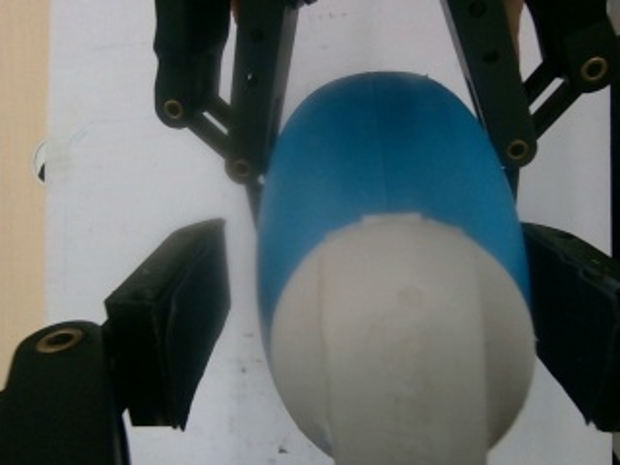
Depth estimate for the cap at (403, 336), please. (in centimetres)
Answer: I'd say 4.4 centimetres.
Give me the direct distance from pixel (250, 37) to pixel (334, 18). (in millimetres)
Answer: ~315 millimetres
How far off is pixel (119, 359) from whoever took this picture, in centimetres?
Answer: Roughly 8.7 centimetres from the viewpoint.
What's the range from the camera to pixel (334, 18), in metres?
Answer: 0.357 metres, roughly.
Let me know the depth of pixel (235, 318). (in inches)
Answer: Roughly 14.6 inches from the viewpoint.
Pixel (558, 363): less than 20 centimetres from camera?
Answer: yes
